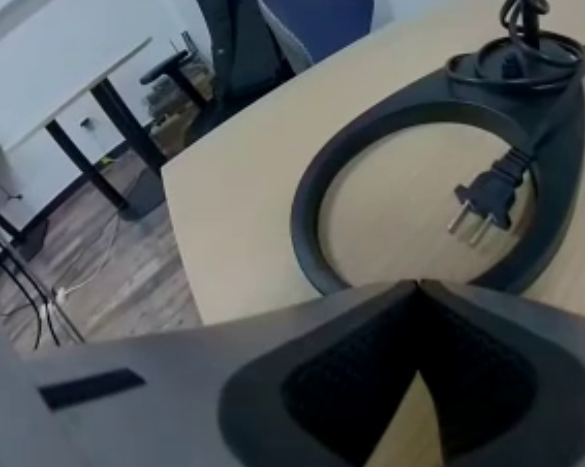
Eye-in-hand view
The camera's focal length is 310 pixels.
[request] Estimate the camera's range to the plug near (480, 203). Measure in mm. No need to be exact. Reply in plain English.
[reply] The plug near (480, 203) sits 121 millimeters from the camera.
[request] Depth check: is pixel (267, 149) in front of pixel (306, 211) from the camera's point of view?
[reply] No.
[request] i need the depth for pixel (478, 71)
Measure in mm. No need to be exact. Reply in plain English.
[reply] From where the picture was taken, pixel (478, 71) is about 148 millimeters away.
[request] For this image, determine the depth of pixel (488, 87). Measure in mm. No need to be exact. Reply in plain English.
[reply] From the lens, pixel (488, 87) is about 141 millimeters away.
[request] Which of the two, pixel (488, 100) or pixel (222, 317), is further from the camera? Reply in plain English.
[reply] From the camera's viewpoint, the farther of pixel (488, 100) and pixel (222, 317) is pixel (222, 317).
